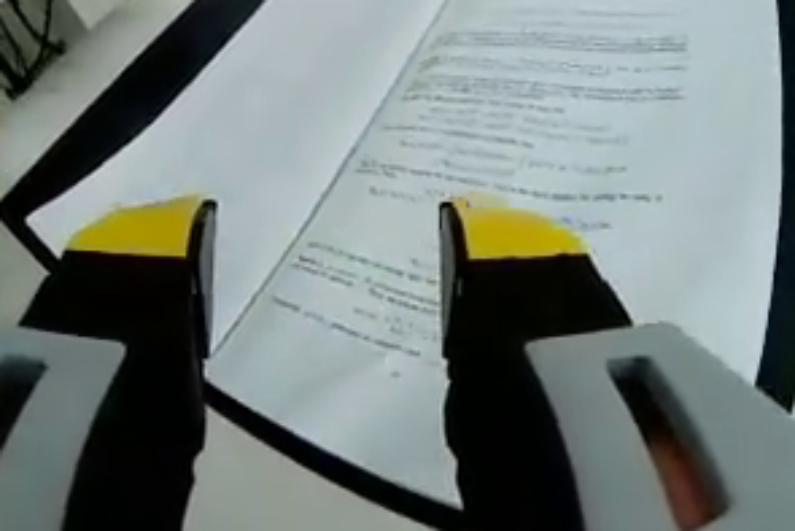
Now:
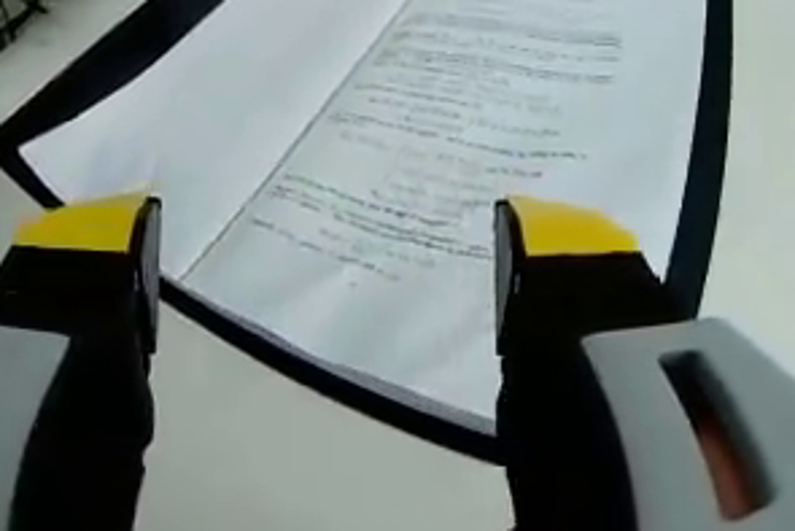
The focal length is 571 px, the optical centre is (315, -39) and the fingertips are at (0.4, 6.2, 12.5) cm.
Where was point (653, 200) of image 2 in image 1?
[744, 239]
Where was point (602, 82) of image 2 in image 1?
[669, 97]
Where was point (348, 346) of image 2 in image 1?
[391, 449]
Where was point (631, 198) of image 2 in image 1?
[716, 239]
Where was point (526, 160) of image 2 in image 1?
[591, 206]
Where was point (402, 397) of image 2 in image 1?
[448, 502]
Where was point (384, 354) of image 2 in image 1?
[431, 457]
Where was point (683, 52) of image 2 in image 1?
[756, 49]
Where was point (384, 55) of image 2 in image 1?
[413, 87]
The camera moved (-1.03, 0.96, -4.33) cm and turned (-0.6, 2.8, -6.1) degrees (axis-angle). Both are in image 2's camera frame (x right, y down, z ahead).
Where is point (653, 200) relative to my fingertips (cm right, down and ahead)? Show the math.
In image 1: (744, 239)
Lens distortion: too large to triangulate
Depth by eye ~ 17.3 cm
Right of the camera ~ 12.7 cm
Down from the camera ~ 9.0 cm
Offset = (right, down, depth) - fingertips = (12.7, 9.0, 17.3) - (0.4, 6.2, 12.5) = (12.3, 2.8, 4.8) cm
Is that point where the fingertips would close? no
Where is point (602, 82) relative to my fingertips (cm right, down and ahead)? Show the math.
In image 1: (669, 97)
Lens distortion: too large to triangulate
Depth by eye ~ 24.1 cm
Right of the camera ~ 13.5 cm
Down from the camera ~ 5.7 cm
Offset = (right, down, depth) - fingertips = (13.5, 5.7, 24.1) - (0.4, 6.2, 12.5) = (13.1, -0.5, 11.6) cm
Is that point where the fingertips would close? no
